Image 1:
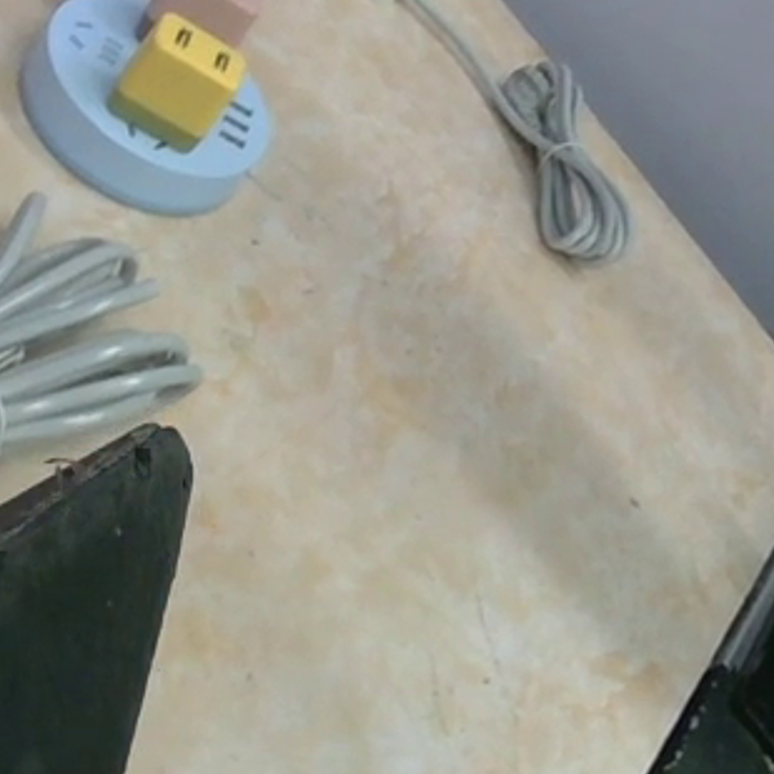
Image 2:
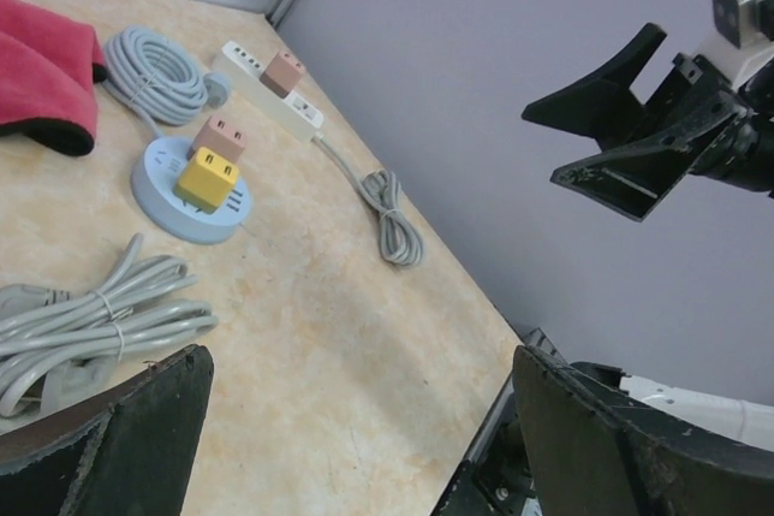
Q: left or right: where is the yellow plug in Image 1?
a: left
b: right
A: a
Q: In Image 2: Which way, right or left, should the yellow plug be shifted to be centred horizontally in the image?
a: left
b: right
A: b
